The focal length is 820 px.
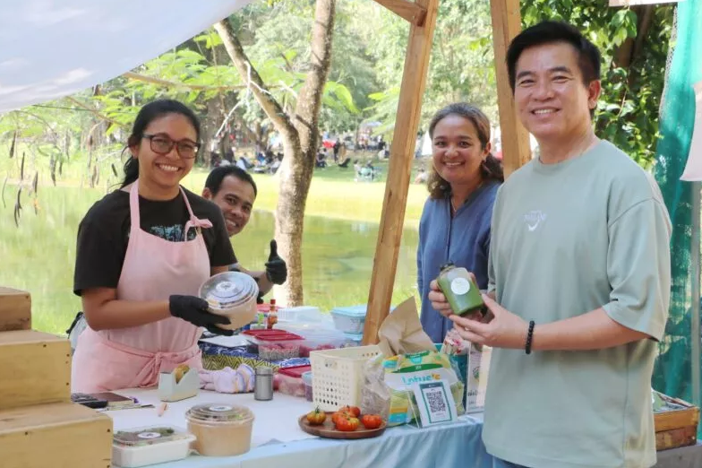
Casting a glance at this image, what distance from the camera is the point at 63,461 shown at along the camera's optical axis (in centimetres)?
163

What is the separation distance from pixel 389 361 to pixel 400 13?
60.2 inches

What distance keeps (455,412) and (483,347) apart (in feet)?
0.72

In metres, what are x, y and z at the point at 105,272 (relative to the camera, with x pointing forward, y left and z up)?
(2.50, 0.75, -0.12)

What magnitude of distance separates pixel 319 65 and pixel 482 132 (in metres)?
4.84

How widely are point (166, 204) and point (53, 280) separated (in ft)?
33.3

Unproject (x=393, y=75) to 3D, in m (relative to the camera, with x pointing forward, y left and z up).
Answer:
(14.63, -0.76, 2.81)

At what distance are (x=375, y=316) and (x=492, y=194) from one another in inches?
28.0

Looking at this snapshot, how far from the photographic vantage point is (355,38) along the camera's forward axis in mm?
16201

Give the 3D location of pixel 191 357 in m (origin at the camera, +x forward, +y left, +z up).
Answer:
(2.75, 0.53, -0.41)

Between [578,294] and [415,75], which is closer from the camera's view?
[578,294]

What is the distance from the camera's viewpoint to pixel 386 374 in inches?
93.7

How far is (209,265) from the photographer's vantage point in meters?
2.74

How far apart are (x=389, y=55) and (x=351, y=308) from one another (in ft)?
36.2

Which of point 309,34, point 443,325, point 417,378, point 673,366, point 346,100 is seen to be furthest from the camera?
point 309,34

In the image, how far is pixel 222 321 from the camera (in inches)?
93.3

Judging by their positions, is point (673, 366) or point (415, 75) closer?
point (415, 75)

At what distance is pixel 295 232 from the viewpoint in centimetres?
819

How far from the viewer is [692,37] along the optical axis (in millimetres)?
3939

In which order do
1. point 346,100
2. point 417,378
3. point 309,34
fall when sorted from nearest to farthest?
point 417,378, point 346,100, point 309,34

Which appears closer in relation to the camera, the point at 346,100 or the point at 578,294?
the point at 578,294

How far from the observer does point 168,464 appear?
1944 mm

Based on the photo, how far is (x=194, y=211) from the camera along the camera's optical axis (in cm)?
273
